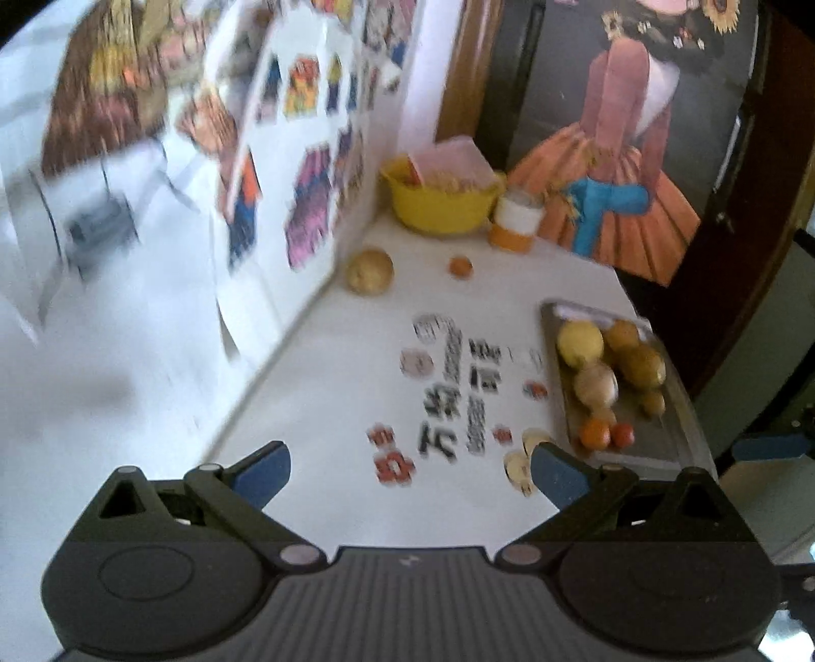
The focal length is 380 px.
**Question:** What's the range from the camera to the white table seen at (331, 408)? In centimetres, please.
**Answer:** Maybe 31.3 centimetres.

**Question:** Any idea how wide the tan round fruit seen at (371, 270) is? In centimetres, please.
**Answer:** Probably around 5.8 centimetres.

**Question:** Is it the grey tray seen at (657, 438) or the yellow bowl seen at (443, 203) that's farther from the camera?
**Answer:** The yellow bowl sits farther back.

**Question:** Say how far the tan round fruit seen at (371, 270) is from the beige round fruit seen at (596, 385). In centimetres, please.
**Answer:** About 27.8 centimetres, straight-line.

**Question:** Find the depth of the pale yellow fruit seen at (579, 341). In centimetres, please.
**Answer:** The camera is 39.1 centimetres from the pale yellow fruit seen at (579, 341).

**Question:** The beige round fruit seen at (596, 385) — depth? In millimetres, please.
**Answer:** About 350 millimetres from the camera.

